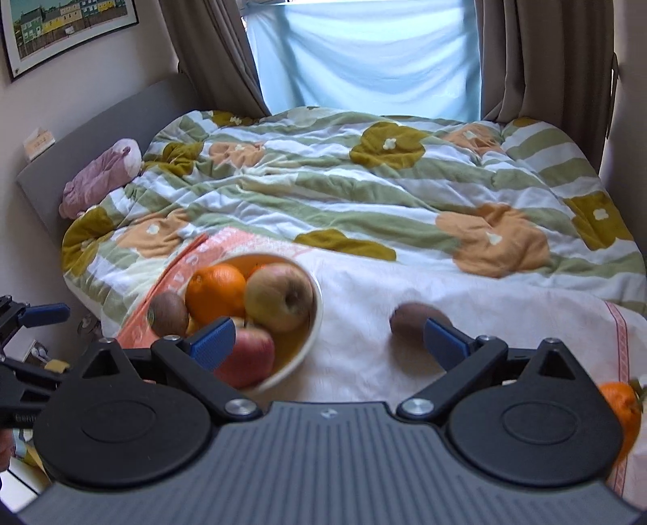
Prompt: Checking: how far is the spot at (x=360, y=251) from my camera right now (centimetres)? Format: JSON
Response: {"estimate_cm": 65.8}

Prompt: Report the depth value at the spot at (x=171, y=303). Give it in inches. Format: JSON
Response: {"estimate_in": 11.7}

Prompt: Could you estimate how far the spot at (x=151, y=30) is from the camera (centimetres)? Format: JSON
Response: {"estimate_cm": 111.8}

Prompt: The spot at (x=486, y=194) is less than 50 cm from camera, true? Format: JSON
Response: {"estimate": false}

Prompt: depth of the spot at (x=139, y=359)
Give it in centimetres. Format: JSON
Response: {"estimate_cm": 7.7}

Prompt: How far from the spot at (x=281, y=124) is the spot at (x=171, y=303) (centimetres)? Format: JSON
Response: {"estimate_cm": 117.9}

